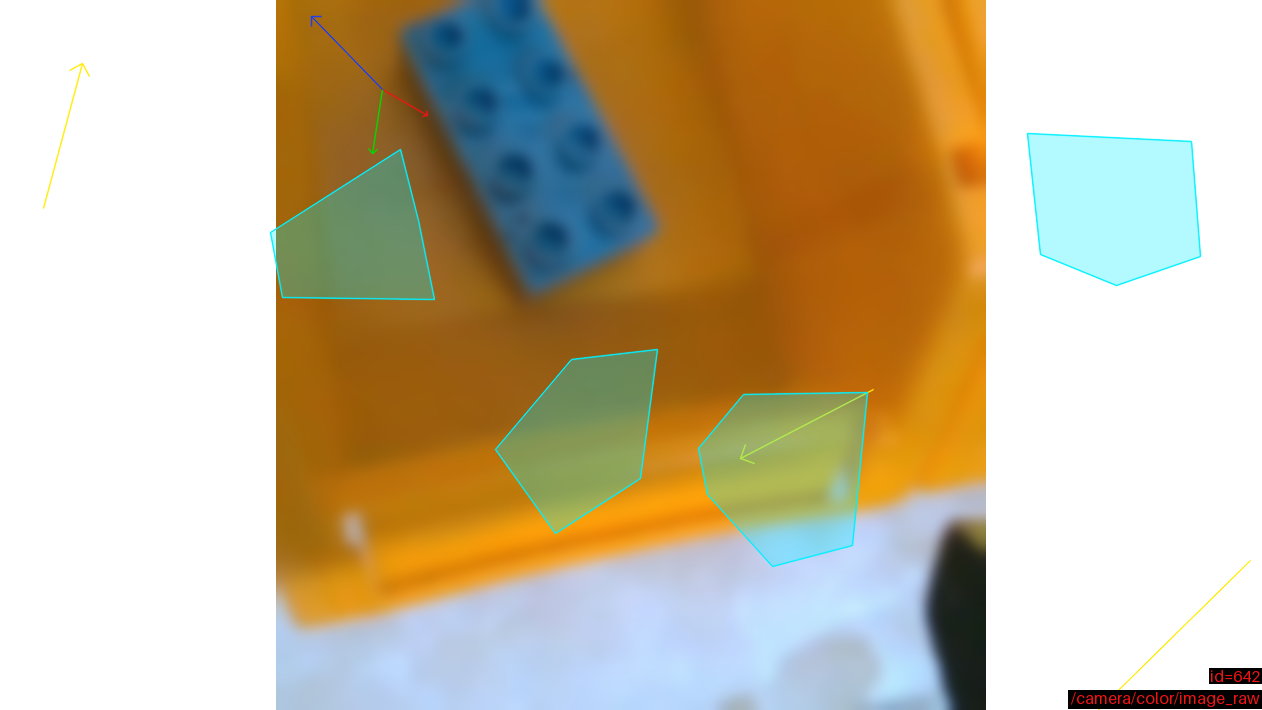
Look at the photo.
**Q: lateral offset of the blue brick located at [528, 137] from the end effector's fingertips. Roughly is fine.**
left 0.01 m

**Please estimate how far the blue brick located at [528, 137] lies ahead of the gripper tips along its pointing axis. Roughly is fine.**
0.11 m

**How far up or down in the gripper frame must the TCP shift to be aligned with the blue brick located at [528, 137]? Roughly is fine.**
up 0.01 m

